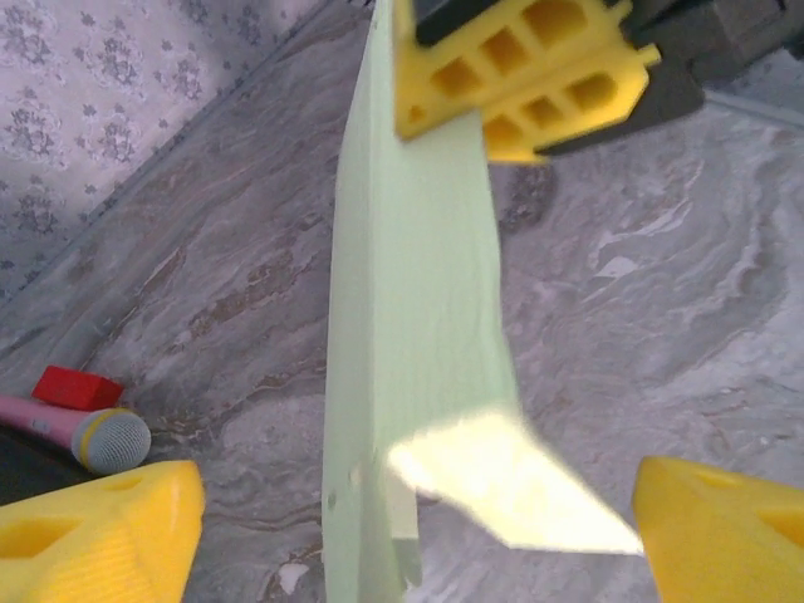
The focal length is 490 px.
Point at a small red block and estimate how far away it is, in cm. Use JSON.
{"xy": [65, 388], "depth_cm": 41.9}
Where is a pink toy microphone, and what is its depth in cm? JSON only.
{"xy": [107, 440], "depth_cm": 37.3}
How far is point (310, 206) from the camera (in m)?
0.519
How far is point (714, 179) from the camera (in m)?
0.468
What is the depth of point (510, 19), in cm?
8.9
